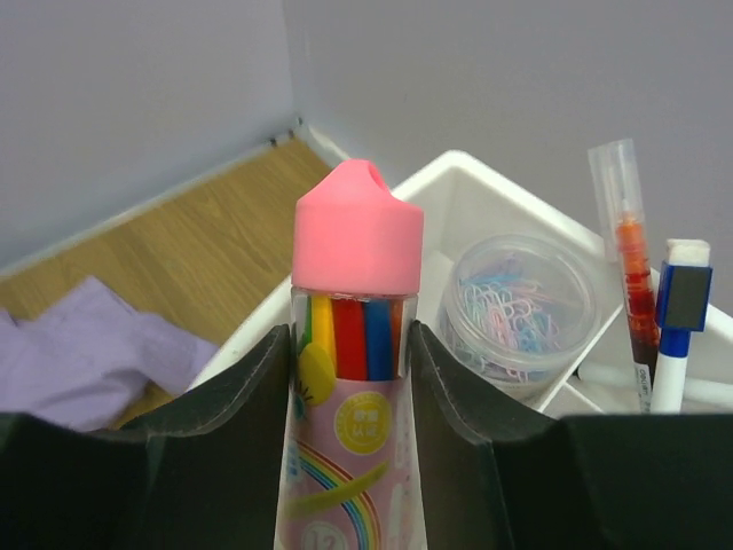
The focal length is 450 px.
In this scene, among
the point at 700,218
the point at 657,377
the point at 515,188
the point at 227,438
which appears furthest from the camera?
the point at 700,218

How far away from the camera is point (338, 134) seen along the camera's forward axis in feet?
1.993

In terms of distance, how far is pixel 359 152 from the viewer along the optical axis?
588 mm

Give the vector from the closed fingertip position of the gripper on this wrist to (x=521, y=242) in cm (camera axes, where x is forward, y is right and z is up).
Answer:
(3.7, 6.9, 3.4)

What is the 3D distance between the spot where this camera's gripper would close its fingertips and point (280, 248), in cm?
37.8

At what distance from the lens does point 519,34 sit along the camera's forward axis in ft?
1.072

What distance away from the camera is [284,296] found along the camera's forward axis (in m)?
0.167

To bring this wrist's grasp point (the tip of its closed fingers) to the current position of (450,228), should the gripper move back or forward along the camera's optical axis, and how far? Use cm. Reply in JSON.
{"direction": "forward", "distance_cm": 6.8}

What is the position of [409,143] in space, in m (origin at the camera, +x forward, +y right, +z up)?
(0.497, 0.044, 0.148)

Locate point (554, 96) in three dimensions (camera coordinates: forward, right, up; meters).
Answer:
(0.331, 0.137, 0.134)

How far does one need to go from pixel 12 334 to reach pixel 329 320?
0.430 metres

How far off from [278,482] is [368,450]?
3.3 cm

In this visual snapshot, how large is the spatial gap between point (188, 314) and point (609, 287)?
1.315 ft

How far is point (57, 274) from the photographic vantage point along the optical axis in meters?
0.485

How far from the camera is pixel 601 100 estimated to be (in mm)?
305

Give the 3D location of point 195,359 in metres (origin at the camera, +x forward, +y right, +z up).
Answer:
(0.418, -0.163, -0.076)

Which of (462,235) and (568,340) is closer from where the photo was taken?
(568,340)

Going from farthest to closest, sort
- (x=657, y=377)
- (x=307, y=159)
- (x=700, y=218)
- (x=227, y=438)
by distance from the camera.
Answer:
1. (x=307, y=159)
2. (x=700, y=218)
3. (x=657, y=377)
4. (x=227, y=438)

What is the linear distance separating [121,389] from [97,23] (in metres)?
0.352

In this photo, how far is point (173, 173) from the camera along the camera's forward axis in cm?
59.7

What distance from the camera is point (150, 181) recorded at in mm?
582

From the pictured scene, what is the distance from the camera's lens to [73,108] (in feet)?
1.537

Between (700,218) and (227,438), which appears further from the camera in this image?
(700,218)

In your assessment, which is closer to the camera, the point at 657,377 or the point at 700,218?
the point at 657,377

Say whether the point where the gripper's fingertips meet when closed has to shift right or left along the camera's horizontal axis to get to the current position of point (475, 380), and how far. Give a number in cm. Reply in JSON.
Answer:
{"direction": "right", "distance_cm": 2.9}

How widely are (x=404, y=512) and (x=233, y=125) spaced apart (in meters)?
0.583

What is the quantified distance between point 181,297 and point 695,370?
443 mm
